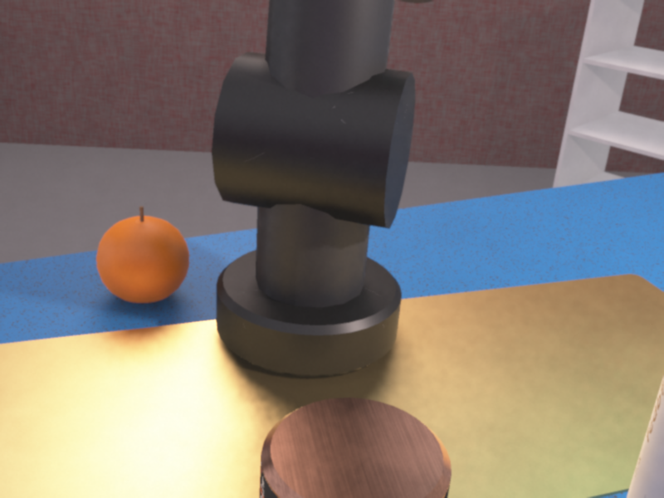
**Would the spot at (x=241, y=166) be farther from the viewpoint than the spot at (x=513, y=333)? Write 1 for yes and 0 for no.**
0

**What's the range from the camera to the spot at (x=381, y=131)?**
~397 mm.

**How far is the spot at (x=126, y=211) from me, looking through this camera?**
~2430 mm.

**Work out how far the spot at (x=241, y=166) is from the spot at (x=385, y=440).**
~164 mm.

